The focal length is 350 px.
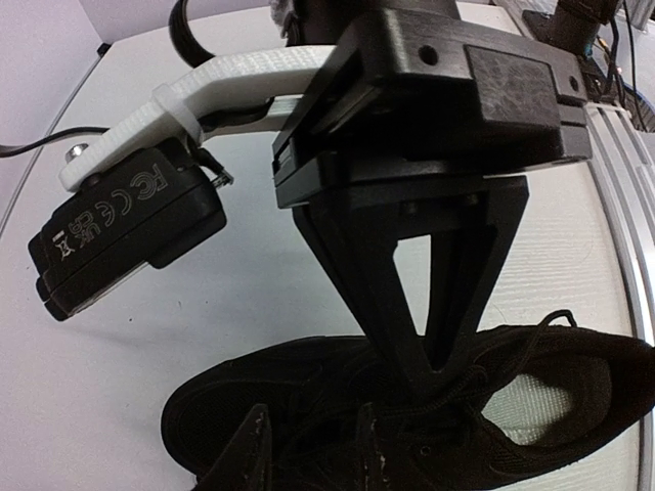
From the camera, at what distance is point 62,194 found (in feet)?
1.143

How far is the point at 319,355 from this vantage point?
179 millimetres

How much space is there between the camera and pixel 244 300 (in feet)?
0.847

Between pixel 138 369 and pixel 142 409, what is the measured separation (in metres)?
0.033

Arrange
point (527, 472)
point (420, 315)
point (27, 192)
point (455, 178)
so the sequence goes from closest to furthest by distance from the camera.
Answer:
point (455, 178) < point (527, 472) < point (420, 315) < point (27, 192)

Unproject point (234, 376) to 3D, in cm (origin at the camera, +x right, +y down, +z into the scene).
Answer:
(-4.6, 7.5, 17.7)

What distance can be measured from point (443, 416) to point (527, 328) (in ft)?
0.219

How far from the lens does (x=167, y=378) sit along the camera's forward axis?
0.773 feet

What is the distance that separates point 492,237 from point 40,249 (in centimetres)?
12.1

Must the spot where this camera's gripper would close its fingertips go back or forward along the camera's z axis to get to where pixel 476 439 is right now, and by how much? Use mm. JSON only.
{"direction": "forward", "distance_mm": 18}

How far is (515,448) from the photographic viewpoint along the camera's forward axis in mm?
110

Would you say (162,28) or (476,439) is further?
(162,28)

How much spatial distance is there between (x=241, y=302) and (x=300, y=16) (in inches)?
8.20

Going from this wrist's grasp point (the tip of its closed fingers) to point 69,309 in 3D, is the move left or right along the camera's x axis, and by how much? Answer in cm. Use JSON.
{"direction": "left", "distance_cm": 5.9}

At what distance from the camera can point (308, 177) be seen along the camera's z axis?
0.086 meters

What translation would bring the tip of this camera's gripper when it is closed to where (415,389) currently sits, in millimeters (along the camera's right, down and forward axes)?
(30, -5, 6)

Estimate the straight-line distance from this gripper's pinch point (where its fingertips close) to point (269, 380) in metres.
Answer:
0.083

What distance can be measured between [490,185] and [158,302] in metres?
0.263

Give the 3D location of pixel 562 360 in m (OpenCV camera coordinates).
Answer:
(0.137, 0.068, 0.155)

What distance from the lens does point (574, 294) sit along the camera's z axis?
8.70 inches

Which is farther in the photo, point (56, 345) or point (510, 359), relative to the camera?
point (56, 345)

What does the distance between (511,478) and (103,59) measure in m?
0.760

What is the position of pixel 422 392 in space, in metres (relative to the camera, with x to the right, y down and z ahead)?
(0.033, 0.048, 0.100)

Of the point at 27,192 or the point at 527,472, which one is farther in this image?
the point at 27,192

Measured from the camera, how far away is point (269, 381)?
0.169 metres

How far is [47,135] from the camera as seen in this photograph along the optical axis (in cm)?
42.5

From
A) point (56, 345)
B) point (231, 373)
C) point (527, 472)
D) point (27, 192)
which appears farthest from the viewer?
point (27, 192)
